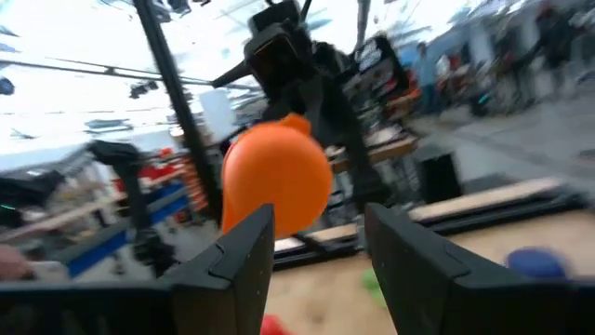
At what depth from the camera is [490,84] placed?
5.380 m

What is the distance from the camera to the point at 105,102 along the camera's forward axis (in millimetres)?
4175

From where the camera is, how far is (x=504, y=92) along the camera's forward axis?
531.9 centimetres

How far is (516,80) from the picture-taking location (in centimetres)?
520.6

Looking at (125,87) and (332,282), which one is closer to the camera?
(332,282)

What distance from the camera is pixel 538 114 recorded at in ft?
15.171

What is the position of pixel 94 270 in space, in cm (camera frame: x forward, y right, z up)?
(316.8, -214.8, -111.5)

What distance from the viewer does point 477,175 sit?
10.238ft

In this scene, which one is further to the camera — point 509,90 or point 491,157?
point 509,90

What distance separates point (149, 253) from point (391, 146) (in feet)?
5.052

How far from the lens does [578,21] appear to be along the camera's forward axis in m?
4.571

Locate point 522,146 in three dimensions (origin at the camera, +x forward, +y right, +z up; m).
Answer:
(3.502, 2.653, 0.217)

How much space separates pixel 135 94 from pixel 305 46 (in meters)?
4.884

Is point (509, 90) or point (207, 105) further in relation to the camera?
point (509, 90)

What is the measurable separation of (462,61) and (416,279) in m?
6.494

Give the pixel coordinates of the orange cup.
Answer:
(277, 181)

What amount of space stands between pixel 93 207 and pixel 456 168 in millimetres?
4125

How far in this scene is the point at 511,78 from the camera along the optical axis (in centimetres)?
522.7
